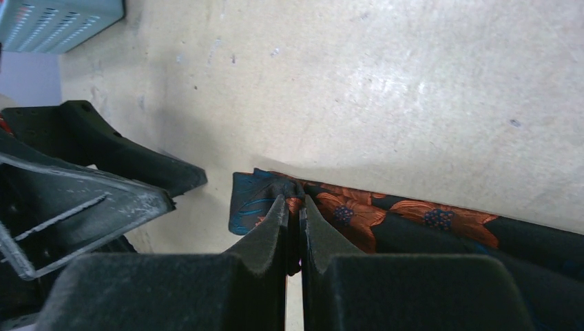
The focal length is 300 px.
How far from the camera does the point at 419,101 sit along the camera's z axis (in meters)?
0.115

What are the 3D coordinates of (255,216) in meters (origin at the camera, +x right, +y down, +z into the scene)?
(-0.022, 0.024, 0.158)

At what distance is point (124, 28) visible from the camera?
0.968 ft

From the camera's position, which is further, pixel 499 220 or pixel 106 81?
pixel 106 81

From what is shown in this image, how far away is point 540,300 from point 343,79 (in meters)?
0.107

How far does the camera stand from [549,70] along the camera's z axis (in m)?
0.088

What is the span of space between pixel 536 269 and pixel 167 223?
0.280m

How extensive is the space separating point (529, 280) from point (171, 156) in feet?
0.832

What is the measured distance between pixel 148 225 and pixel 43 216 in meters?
0.155

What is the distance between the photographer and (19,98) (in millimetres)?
511

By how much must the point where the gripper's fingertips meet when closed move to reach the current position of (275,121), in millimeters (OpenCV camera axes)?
(-11, -43, 20)

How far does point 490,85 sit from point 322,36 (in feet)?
0.249

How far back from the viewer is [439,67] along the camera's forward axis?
0.356 feet

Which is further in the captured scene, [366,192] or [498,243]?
[366,192]

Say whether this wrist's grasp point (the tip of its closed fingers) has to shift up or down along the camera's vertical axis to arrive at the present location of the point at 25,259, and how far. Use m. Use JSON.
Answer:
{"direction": "down", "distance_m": 0.033}

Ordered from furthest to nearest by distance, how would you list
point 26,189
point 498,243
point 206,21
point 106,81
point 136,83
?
point 106,81 → point 136,83 → point 206,21 → point 26,189 → point 498,243

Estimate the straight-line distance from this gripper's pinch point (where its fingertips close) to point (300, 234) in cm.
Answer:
5.5

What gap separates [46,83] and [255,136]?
1.831 feet

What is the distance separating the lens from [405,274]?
0.032m

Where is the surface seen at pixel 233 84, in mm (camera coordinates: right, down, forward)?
(-41, -55, 191)

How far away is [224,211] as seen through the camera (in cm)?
21.6

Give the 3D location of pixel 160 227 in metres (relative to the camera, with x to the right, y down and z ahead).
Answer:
(-0.138, 0.058, 0.300)

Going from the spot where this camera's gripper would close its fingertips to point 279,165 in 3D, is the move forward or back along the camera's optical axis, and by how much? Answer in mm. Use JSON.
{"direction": "forward", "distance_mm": 22}

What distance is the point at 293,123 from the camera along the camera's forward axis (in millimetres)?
160

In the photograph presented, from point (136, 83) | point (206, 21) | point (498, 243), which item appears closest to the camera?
point (498, 243)

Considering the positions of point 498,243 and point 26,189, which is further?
point 26,189

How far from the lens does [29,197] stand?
16.8 centimetres
